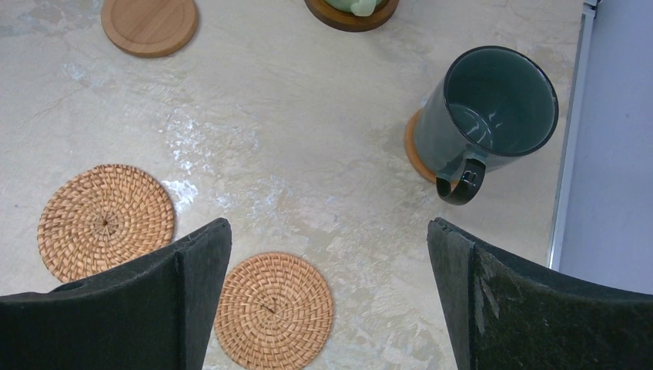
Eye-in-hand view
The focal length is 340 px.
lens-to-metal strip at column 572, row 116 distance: 37 cm.
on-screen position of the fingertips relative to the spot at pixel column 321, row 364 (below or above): Above.
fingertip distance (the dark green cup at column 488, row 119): 25 cm.
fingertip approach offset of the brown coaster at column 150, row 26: 25 cm.
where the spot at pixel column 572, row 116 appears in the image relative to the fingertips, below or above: Above.
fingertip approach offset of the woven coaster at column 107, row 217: 8 cm.
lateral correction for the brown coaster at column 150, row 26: Left 18 cm.
